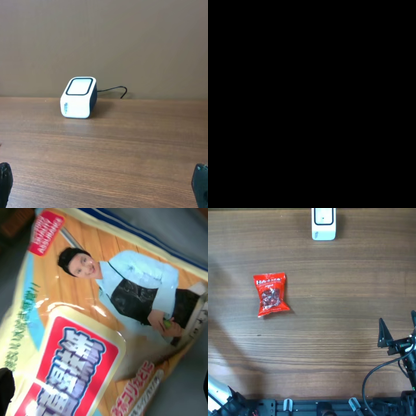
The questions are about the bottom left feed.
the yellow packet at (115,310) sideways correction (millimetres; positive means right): 5
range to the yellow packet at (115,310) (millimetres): 127
